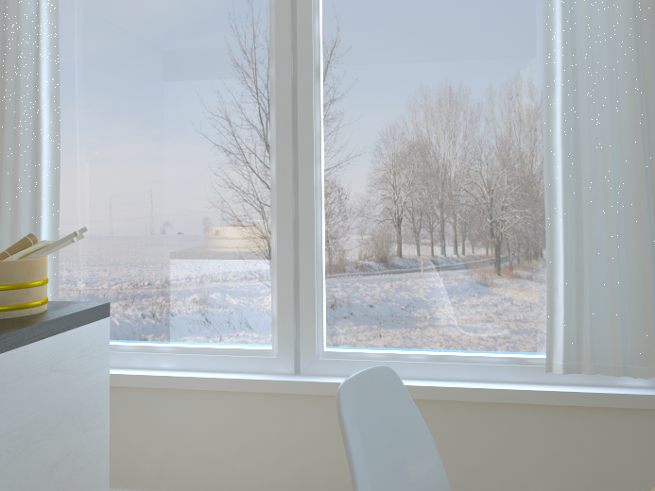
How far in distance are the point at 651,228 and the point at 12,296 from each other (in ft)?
6.91

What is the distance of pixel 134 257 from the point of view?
3.47m

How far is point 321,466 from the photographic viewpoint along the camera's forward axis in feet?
10.8

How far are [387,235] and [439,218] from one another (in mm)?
214

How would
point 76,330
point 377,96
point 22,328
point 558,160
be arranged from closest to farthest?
1. point 22,328
2. point 76,330
3. point 558,160
4. point 377,96

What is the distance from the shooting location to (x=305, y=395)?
3.30m

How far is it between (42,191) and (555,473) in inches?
87.6

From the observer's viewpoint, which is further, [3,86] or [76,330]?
[3,86]

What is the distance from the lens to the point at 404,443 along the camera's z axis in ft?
5.66

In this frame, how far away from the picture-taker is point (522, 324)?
3257 mm

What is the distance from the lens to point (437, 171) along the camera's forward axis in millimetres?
3271

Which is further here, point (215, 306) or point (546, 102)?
point (215, 306)

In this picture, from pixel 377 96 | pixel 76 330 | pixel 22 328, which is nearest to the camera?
pixel 22 328

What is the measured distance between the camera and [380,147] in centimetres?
330

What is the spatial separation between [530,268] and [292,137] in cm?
104

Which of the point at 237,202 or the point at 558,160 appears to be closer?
the point at 558,160

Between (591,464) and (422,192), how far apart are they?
113cm

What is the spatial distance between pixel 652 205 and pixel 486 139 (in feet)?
2.07

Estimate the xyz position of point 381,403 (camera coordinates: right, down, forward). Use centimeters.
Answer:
(10, 31, 169)

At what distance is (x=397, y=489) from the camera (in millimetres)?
1672

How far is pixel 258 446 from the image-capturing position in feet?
10.9

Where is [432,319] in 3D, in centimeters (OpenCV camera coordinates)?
(40, 28, 330)

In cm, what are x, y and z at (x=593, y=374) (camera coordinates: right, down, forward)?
(90, 43, 301)
